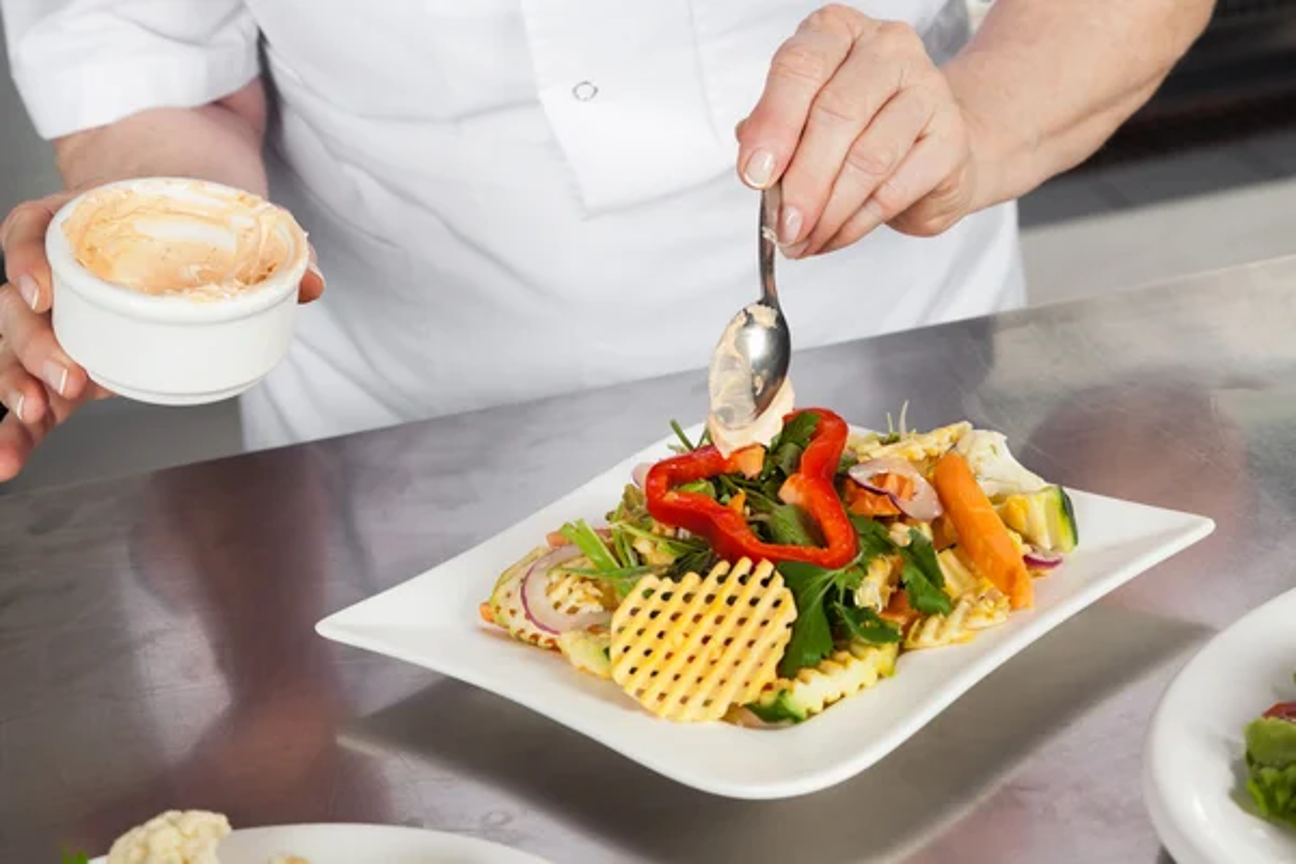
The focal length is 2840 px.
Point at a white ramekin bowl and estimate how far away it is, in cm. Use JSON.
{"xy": [171, 322], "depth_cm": 98.2}
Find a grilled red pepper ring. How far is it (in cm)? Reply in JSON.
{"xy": [791, 491], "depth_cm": 105.4}
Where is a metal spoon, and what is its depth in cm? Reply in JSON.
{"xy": [752, 340], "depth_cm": 107.3}
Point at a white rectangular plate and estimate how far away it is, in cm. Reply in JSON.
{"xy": [733, 750], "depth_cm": 94.8}
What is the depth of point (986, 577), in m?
1.032
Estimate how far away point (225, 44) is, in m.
1.347
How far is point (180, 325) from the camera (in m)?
0.984
